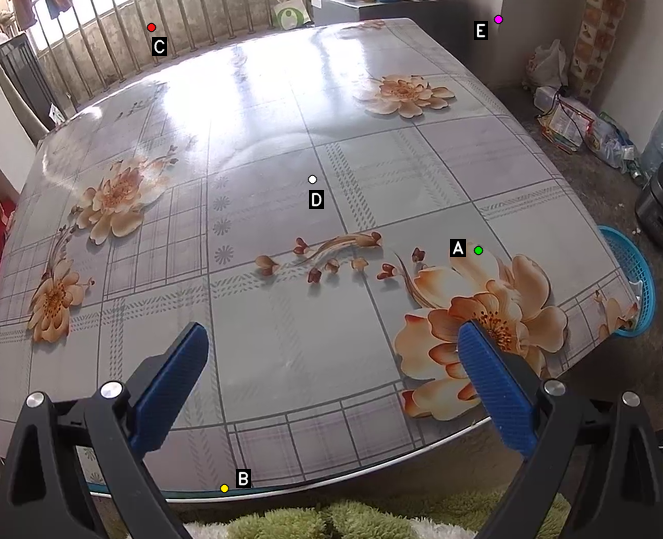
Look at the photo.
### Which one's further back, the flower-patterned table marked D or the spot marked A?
the flower-patterned table marked D

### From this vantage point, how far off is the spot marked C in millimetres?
~1439 millimetres

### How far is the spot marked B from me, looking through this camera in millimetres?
~138 millimetres

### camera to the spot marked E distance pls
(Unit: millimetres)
~850 millimetres

